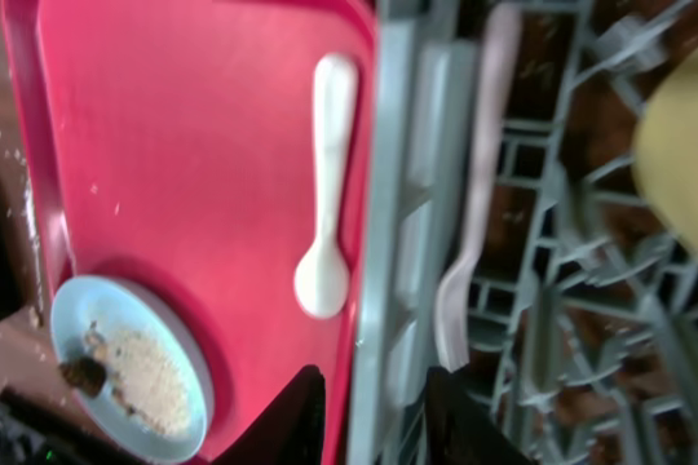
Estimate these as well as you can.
Query: vertical offset, wrist-cam image, gripper line to the red tray seen at (163,83)
Give it in centimetres. Format: JSON Use signs: + is down.
Result: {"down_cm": -4.7}
Query: Fingertips to the white plastic utensil seen at (321,277), what's the distance (centimetres)? Format: JSON
Result: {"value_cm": 16.6}
Query: Tell me the sideways offset of the red tray seen at (163,83) relative to the end effector. Give it in centimetres. Format: JSON Use signs: + is right.
Result: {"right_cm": -13.7}
Query: Distance from the jaw tips to the red tray seen at (163,83) along the approach axis (centimetres)? Format: JSON
Result: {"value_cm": 21.1}
